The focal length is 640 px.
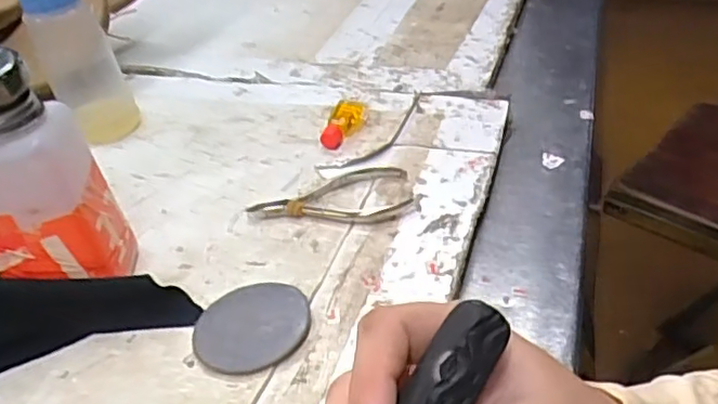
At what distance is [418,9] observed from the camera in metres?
0.660

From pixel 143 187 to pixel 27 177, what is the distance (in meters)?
0.146

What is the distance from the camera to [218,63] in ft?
1.992

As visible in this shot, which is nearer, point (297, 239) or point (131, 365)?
point (131, 365)

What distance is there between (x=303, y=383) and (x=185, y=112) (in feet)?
0.992

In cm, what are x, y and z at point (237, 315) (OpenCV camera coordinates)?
(-6.2, 5.9, 34.7)

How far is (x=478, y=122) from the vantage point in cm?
47.7

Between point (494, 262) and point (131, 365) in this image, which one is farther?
point (494, 262)

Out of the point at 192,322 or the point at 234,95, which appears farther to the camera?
the point at 234,95

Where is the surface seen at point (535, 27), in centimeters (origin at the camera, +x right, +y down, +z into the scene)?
(18.5, -18.3, 64.8)

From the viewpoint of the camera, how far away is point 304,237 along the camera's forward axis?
15.56 inches

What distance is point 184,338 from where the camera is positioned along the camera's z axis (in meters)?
0.345

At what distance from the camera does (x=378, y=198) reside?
416mm

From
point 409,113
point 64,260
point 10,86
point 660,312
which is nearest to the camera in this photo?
point 10,86

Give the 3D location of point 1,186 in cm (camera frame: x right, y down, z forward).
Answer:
(-16.2, -0.8, 31.5)

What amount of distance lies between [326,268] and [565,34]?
41.4cm

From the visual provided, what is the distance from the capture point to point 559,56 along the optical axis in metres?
0.597

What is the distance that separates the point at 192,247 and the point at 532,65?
1.159 feet

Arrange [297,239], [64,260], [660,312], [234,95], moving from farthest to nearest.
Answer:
[660,312] > [234,95] > [297,239] > [64,260]

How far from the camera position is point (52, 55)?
0.472 m

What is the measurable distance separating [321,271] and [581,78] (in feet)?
1.054

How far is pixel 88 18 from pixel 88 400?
0.906ft

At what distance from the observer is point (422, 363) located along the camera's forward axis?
7.98 inches
